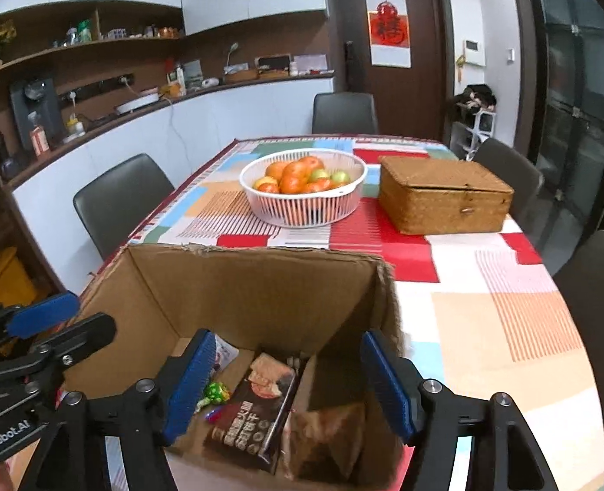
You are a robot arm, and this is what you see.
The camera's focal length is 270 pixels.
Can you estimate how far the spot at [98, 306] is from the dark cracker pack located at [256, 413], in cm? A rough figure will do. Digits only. 16
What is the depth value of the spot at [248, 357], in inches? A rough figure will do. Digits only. 11
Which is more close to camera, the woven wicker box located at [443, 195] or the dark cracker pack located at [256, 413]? dark cracker pack
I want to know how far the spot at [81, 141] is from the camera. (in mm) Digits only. 722
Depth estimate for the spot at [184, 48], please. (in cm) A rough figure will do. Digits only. 164
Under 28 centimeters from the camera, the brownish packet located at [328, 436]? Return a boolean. True
